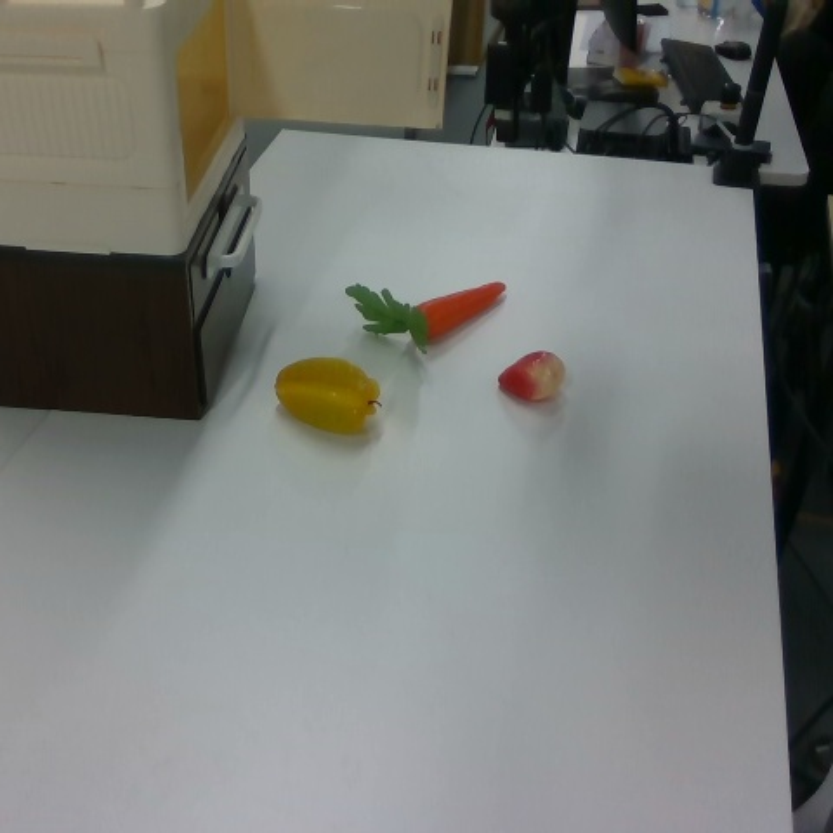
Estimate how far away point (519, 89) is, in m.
1.065
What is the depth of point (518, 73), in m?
1.082
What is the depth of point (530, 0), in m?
1.023
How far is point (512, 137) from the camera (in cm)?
109.3
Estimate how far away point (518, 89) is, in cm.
106.3
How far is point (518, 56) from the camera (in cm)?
105.4
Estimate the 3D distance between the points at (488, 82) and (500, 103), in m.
0.024
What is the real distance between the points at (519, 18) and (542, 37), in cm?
5.5
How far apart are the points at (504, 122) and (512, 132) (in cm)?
1.6
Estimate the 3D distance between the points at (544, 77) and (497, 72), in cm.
12.2
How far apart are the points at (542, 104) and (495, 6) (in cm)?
14.6
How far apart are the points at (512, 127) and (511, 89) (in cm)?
5.1
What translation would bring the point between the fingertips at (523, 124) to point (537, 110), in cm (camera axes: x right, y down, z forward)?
2.2, -2.3, 2.9
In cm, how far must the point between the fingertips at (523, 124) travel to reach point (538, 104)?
4.4
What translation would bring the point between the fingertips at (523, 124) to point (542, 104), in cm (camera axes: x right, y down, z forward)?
2.6, -2.7, 2.3
